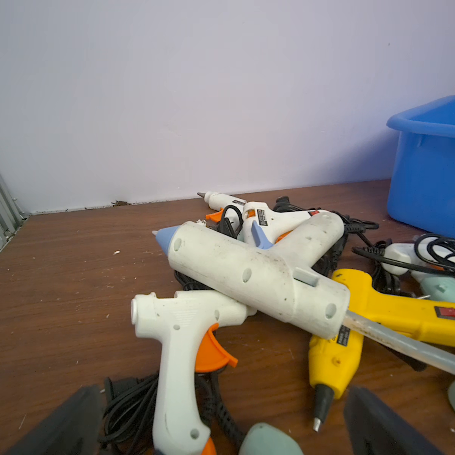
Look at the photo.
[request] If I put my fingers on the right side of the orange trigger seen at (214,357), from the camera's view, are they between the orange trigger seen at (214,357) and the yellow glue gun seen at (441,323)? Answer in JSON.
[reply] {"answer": "yes"}
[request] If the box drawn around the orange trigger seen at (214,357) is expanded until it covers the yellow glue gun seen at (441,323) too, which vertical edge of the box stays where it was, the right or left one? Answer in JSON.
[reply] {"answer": "left"}
